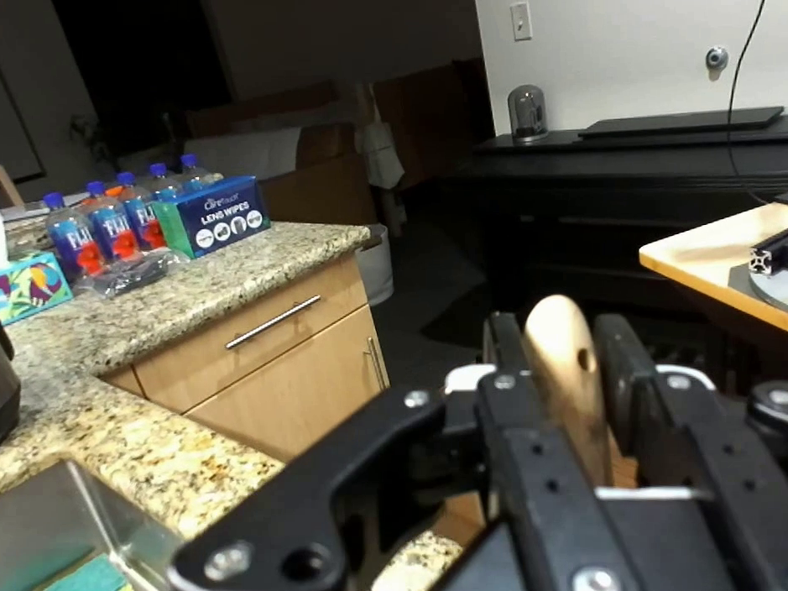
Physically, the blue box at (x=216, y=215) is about 0.2 m in length.
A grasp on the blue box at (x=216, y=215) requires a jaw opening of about 0.1 m.
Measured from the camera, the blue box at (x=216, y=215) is 1.2 m away.
